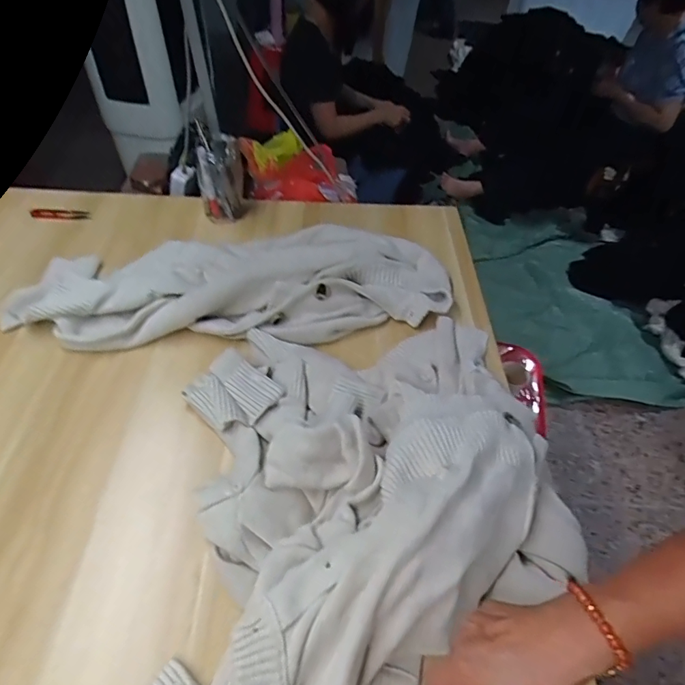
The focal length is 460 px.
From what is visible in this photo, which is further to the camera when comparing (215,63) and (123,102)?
(215,63)

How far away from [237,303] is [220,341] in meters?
0.070

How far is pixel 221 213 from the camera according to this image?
36.93 inches

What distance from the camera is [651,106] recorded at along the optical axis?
7.017 feet

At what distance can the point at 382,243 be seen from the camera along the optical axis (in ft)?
2.688

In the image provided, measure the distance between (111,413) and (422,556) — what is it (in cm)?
46.7

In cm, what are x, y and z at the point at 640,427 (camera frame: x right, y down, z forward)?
(98.5, 28.1, 152.9)

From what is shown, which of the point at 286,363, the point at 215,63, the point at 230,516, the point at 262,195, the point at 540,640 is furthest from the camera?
the point at 215,63

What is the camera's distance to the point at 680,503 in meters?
1.342

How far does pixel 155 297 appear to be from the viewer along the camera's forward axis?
72.0 centimetres

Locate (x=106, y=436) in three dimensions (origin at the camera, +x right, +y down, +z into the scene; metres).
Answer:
(-0.321, 0.128, 0.629)

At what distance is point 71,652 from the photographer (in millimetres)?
480

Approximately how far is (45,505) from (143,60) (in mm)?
1601

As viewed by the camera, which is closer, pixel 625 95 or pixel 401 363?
pixel 401 363

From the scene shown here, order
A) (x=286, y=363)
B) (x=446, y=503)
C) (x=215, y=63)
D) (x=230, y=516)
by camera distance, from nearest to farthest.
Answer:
(x=446, y=503) < (x=230, y=516) < (x=286, y=363) < (x=215, y=63)

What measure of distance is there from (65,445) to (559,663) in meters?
0.600

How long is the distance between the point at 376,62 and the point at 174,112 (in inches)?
43.65

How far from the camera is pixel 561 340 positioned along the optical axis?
1.748m

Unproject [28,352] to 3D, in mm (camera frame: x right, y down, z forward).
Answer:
(-471, 15, 693)

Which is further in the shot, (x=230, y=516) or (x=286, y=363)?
(x=286, y=363)

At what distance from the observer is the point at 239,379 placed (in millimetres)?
636

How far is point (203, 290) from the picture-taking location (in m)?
0.747

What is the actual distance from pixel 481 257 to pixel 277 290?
1.478 m
